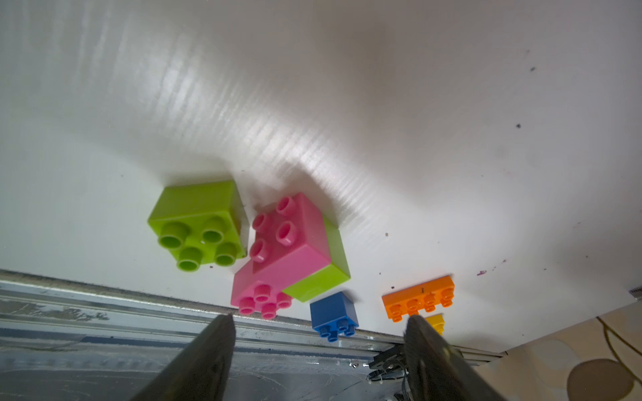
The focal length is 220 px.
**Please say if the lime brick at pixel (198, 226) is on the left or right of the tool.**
left

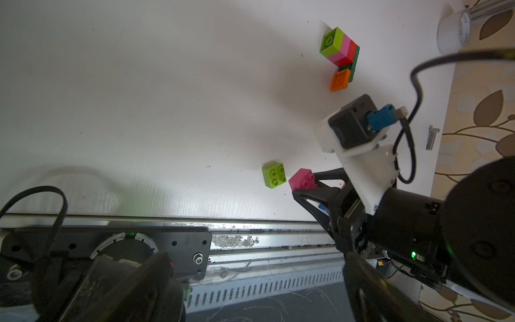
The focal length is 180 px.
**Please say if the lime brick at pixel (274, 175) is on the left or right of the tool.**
right

